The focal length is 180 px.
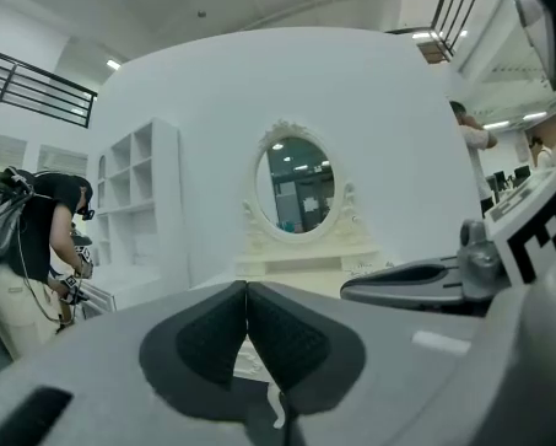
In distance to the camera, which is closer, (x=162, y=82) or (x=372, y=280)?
(x=372, y=280)

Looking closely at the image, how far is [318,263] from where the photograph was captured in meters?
0.957

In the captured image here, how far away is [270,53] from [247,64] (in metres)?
0.194

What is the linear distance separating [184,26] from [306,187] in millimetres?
4975

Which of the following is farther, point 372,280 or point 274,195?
point 274,195

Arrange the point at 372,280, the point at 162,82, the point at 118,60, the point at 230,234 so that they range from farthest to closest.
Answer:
the point at 118,60
the point at 162,82
the point at 230,234
the point at 372,280

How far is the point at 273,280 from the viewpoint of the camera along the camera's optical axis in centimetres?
88.9

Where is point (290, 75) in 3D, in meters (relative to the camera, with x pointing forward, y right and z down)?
(0.995, 0.113, -0.952)

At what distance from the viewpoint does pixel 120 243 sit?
130.8 cm

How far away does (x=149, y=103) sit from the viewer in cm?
135.1

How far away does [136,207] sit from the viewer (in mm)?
1142

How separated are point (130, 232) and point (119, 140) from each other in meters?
0.854

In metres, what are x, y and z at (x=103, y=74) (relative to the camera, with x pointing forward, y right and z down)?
(2.011, -3.495, -2.961)

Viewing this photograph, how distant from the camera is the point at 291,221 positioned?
107.5cm

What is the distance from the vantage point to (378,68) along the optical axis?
2.849 feet

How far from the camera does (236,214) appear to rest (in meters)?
1.144

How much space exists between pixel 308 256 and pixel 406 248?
0.520 metres

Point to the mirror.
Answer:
[297, 184]
